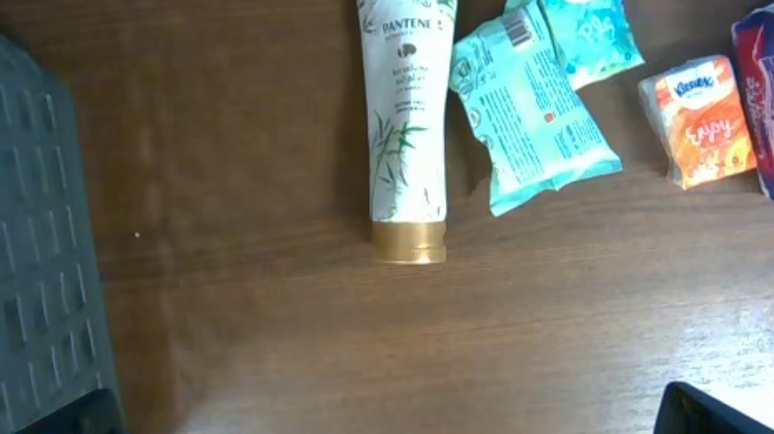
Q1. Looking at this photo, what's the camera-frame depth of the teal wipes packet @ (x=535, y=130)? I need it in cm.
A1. About 33 centimetres.

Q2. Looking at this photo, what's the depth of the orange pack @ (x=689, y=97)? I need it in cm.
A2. About 34 centimetres.

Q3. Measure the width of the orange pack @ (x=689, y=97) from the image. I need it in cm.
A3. About 6 centimetres.

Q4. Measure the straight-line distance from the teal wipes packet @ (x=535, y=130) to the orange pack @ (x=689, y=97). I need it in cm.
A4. About 10 centimetres.

